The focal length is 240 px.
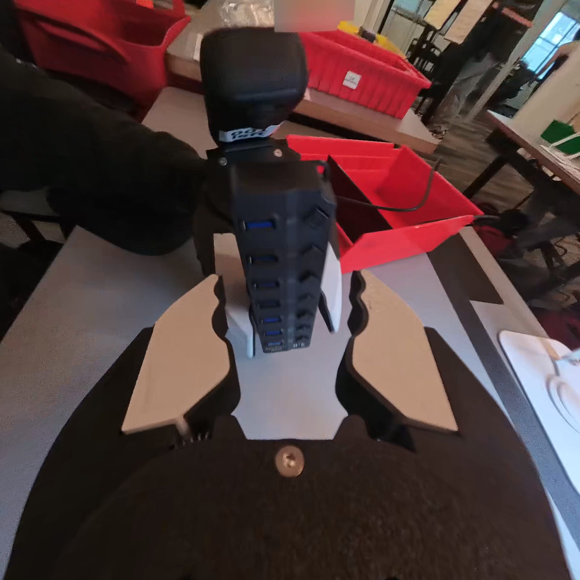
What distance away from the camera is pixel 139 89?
0.57m

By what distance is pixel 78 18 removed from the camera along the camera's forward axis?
65.2cm

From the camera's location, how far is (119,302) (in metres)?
0.26

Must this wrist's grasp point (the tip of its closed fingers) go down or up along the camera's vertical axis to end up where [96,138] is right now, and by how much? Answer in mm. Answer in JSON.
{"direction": "up", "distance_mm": 149}

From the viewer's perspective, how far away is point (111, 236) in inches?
11.44

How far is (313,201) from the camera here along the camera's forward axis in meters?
0.10

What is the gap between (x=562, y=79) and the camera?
3.32 metres

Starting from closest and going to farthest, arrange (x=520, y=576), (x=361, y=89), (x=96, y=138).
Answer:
(x=520, y=576) → (x=96, y=138) → (x=361, y=89)

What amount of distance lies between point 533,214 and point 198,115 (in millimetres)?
2289

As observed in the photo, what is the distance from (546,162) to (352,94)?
1.41 metres

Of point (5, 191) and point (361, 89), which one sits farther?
point (361, 89)

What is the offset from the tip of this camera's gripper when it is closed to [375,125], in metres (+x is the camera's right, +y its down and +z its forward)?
(0.235, -0.445, 0.528)

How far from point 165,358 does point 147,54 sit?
2.400ft

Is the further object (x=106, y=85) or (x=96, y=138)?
(x=106, y=85)

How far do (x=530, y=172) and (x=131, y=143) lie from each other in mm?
2159

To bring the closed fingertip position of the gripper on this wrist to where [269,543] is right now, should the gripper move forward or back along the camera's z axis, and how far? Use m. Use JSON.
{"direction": "back", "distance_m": 0.105}

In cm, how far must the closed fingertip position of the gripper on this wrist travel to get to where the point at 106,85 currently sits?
77.6

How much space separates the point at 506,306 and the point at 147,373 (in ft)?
1.94

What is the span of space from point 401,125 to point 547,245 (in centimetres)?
222.1

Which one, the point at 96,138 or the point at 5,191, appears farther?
the point at 5,191

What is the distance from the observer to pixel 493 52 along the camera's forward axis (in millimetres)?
2460

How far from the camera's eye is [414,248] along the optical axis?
1.363 ft

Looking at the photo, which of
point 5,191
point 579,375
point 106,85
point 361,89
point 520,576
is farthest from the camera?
point 361,89

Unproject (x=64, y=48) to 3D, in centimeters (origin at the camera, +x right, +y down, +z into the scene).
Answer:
(-49.0, -52.5, 53.0)

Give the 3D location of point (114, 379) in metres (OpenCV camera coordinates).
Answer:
(-0.051, 0.026, 0.070)

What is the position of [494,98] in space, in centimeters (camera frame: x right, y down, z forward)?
(363.8, -340.7, 433.2)

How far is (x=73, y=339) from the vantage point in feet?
0.75
